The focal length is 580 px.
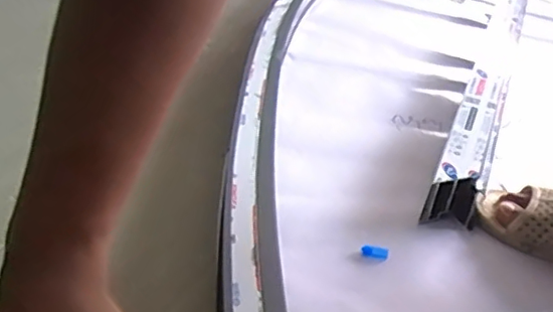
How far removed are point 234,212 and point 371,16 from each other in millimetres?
848

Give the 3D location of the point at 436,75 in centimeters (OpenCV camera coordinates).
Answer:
(28.4, -14.1, 102.9)

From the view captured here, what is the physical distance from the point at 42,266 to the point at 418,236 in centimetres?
45.9

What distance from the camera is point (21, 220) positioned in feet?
0.939

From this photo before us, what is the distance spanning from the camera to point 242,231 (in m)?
0.527

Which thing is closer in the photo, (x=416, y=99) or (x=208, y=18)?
(x=208, y=18)

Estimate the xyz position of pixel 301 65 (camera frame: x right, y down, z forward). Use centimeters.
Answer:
(4.2, -15.4, 99.8)

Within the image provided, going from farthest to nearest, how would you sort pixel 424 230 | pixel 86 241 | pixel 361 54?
pixel 361 54
pixel 424 230
pixel 86 241

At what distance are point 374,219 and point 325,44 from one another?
1.785 ft

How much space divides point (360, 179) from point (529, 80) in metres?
0.699

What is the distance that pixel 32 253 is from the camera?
0.900 ft

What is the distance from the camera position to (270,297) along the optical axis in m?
0.479

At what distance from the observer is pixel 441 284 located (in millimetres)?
578

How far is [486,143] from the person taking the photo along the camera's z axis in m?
0.712

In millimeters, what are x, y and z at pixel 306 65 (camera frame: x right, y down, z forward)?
(51, -155, 1000)

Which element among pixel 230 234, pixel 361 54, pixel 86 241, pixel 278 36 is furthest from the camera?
pixel 361 54

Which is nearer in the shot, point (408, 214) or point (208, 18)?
point (208, 18)

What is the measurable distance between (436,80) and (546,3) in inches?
25.84

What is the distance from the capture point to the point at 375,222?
0.654 metres

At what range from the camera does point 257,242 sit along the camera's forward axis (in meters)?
0.519

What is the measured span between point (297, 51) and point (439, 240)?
51.7cm

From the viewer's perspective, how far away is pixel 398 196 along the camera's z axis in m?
0.708
